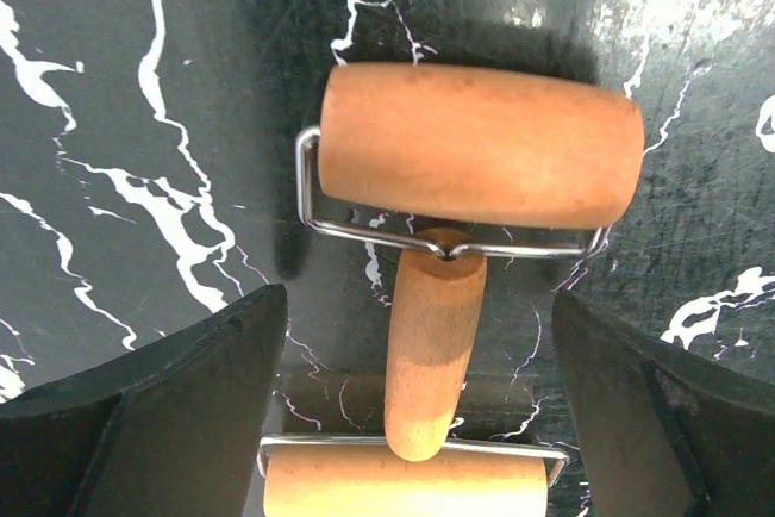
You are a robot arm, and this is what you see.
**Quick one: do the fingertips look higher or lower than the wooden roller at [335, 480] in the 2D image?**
higher

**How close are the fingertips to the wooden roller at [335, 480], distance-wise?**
about 92 millimetres

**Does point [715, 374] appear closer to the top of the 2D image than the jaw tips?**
no

